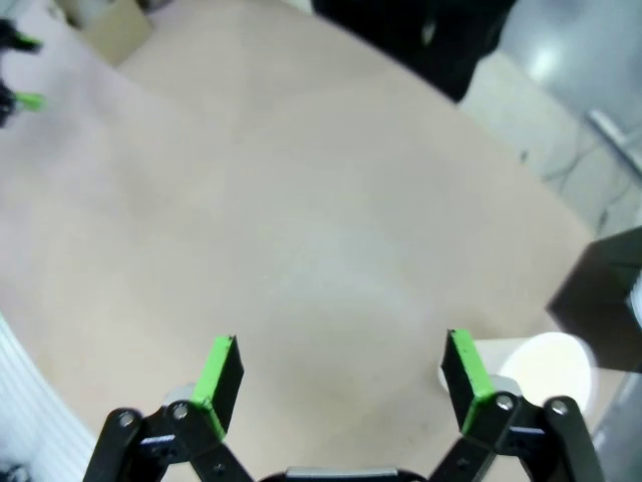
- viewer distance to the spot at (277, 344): 14.4 inches
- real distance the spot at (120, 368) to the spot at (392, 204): 14.2 inches
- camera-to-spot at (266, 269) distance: 14.9 inches
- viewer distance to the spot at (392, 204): 15.3 inches
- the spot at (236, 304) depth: 14.6 inches
